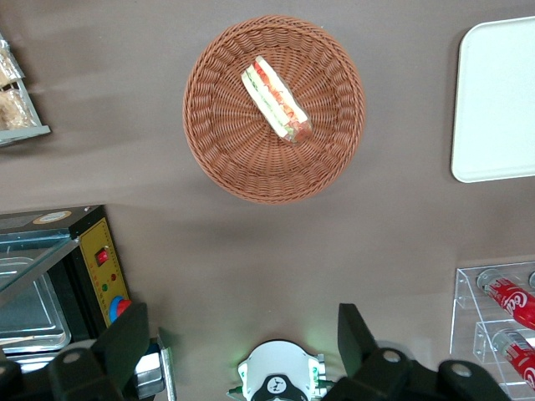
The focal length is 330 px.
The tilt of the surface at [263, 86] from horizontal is 48 deg.
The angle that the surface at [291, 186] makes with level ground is 50 deg.
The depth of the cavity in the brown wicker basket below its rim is 4.8 cm.
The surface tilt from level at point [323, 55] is 62 deg.
